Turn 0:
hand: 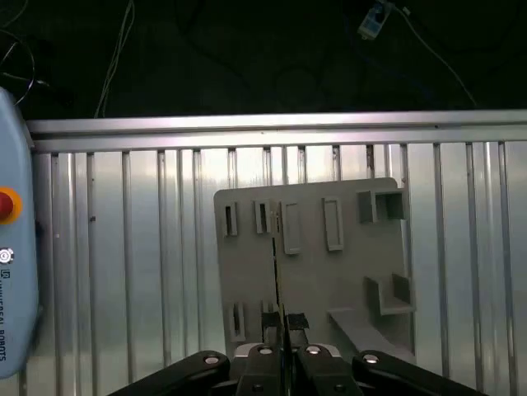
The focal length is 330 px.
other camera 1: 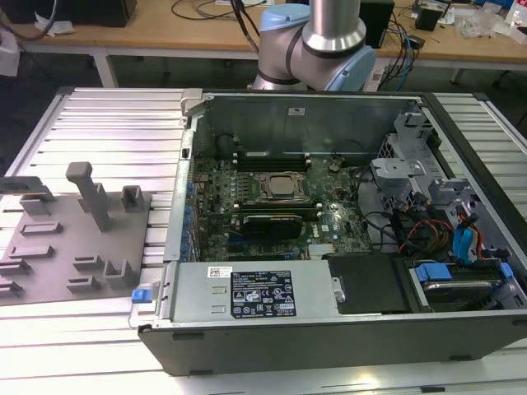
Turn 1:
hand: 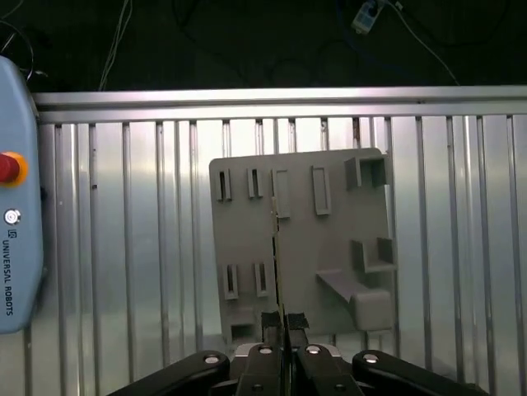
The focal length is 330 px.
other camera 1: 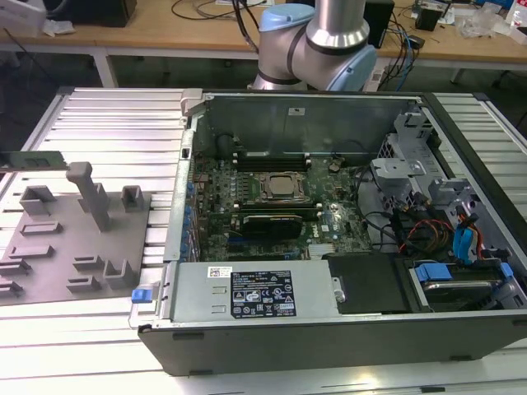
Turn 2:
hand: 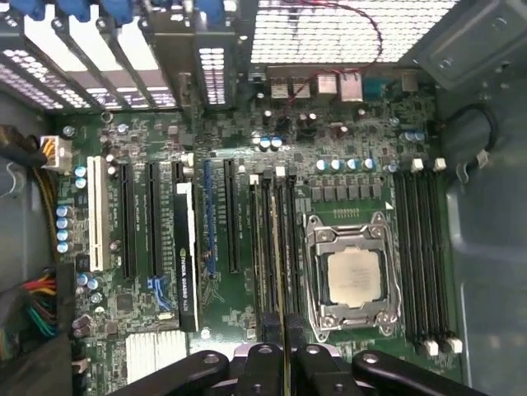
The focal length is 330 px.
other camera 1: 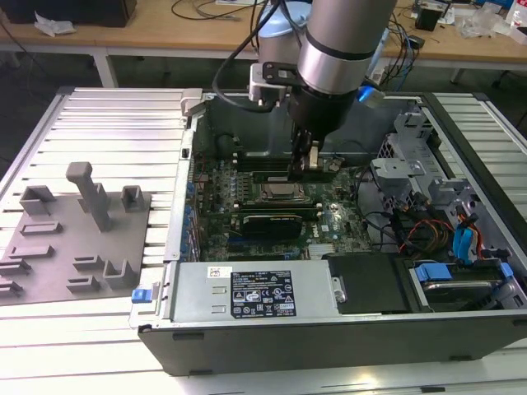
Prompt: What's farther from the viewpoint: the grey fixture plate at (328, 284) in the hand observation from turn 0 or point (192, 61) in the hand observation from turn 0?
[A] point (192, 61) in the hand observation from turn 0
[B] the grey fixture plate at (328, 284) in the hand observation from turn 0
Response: A

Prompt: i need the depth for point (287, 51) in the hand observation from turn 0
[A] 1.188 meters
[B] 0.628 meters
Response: A

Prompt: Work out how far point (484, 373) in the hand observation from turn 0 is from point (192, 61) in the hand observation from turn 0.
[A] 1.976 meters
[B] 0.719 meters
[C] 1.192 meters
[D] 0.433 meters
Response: C

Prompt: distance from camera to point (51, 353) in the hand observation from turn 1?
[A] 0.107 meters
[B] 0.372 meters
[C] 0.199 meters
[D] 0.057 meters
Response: B

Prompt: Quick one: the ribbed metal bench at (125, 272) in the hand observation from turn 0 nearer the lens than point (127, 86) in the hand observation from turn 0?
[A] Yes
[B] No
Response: A

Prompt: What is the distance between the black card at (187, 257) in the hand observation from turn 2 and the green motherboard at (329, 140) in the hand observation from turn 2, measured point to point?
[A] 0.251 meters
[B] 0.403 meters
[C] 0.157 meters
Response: C

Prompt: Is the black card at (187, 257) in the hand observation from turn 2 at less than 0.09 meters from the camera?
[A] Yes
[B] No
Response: B

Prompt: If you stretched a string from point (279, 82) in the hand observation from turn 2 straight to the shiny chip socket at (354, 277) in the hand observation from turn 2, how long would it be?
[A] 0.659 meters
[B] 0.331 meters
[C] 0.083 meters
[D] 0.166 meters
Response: D

